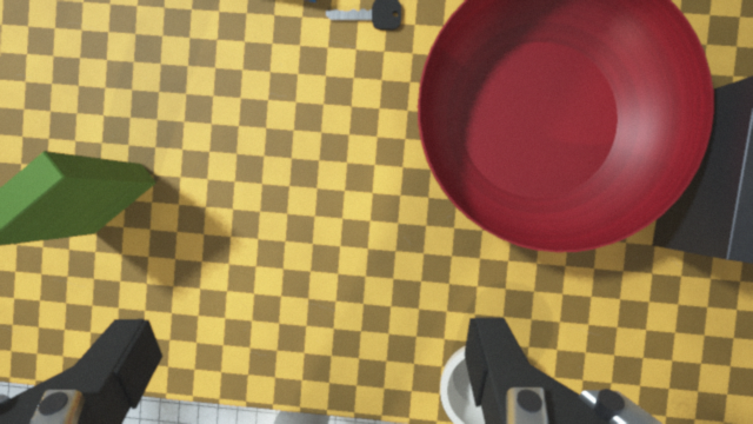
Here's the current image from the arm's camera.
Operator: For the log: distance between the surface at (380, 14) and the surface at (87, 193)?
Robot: 21.7 centimetres
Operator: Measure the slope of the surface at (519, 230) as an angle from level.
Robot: 53°
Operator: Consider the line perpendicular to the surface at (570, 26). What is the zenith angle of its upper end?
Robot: 35°
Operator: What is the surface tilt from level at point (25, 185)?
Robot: 0°
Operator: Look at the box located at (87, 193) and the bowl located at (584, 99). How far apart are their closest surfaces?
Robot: 18.7 centimetres
